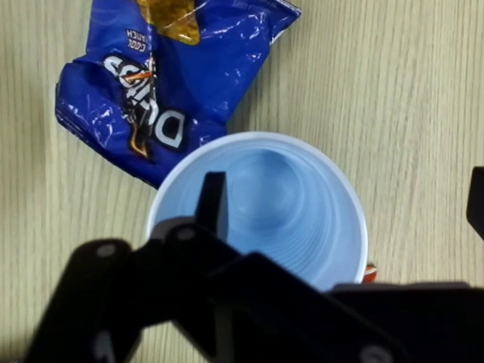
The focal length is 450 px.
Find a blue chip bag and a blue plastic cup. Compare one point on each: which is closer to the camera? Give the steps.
Blue chip bag: pixel (187, 23), depth ≈ 25.5 cm
Blue plastic cup: pixel (297, 212), depth ≈ 29.1 cm
Compare the depths: 25.5 < 29.1
Closer: blue chip bag
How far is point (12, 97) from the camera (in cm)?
30.1
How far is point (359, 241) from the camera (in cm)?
19.5
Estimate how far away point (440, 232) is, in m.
0.312
